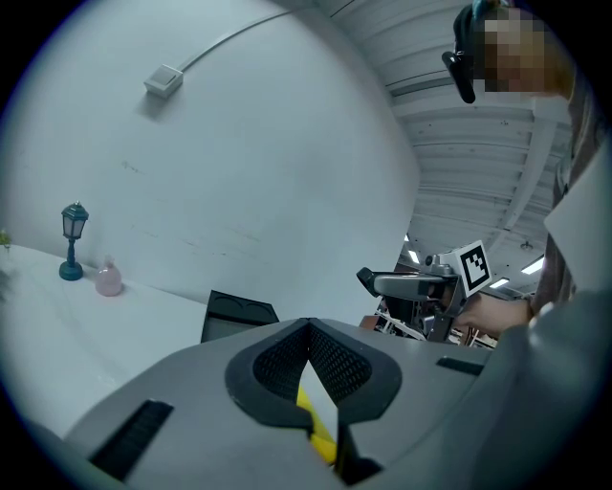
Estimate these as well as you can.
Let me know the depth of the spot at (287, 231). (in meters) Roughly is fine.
0.56 metres
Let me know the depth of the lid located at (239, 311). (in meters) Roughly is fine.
0.36 metres
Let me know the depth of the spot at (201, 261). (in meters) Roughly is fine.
0.40 metres
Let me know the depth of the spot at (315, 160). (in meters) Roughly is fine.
0.55 metres
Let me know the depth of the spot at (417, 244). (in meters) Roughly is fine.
3.67 metres
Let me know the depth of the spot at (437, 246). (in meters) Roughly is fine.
3.01 metres
